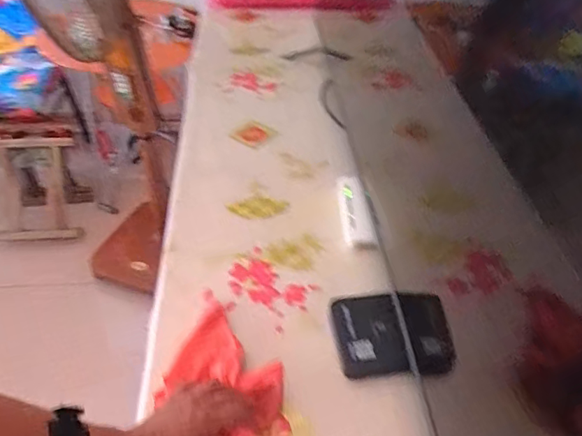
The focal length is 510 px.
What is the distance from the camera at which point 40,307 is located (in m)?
1.717

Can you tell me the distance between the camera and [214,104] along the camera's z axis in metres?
1.113

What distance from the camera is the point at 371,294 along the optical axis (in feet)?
2.203

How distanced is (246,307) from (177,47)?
1.312 meters

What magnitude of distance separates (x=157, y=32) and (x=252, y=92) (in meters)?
0.783

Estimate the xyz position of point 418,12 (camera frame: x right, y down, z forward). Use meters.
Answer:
(0.465, -0.750, 1.827)

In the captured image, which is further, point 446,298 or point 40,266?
point 40,266

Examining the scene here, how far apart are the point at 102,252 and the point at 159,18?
2.684 ft

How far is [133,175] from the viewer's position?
2.059m

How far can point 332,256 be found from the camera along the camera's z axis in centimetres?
74.3

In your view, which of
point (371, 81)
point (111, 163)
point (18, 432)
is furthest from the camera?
point (111, 163)

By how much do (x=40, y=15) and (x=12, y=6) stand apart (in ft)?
2.526

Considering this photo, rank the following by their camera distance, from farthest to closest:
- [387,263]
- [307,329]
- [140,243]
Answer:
1. [140,243]
2. [387,263]
3. [307,329]

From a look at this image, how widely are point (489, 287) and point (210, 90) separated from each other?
746 mm

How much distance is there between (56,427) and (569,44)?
2.350m

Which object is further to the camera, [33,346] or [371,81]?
[33,346]

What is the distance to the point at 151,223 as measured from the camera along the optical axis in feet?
5.482

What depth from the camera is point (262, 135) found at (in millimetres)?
998

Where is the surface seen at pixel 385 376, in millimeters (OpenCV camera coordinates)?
(109, 183, 587)

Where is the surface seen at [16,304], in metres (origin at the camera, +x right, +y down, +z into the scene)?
(-0.903, 0.285, 1.727)

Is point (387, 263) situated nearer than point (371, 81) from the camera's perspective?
Yes

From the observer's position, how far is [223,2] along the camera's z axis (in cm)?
143.3

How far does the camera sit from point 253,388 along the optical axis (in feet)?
1.822
